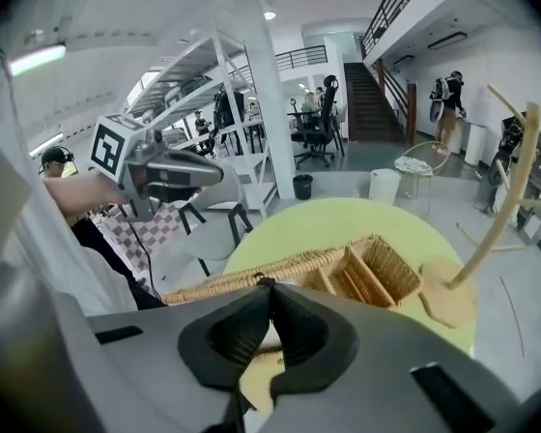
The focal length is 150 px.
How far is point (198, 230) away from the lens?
3.427 ft

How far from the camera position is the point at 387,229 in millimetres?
353

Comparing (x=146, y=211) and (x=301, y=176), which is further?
(x=301, y=176)

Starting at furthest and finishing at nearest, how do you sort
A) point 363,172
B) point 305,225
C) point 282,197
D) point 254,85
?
point 282,197 → point 363,172 → point 254,85 → point 305,225

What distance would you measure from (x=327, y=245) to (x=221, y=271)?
1139mm

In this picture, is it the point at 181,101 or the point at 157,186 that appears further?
the point at 181,101

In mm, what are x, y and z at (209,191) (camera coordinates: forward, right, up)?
(1064, -471, 187)

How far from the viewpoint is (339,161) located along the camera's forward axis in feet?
6.384

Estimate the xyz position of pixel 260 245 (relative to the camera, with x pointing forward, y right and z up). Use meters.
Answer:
(0.428, -0.030, -0.085)

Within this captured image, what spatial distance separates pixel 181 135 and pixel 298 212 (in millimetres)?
2112

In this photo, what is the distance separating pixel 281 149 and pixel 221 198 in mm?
995

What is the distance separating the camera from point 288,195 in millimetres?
1980

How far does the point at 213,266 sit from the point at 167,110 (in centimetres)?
172.5

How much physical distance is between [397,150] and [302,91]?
17.966 feet

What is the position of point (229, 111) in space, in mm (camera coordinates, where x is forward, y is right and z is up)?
(1073, -361, 905)

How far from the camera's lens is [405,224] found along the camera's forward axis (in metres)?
0.340

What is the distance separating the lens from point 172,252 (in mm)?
1539

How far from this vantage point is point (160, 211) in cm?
124.0

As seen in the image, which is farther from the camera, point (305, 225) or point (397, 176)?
point (397, 176)

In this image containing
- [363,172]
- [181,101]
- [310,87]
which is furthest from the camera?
[310,87]

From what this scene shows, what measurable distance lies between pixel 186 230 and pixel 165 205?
0.532m

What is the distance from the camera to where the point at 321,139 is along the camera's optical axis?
5.534ft

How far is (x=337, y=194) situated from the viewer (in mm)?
1842
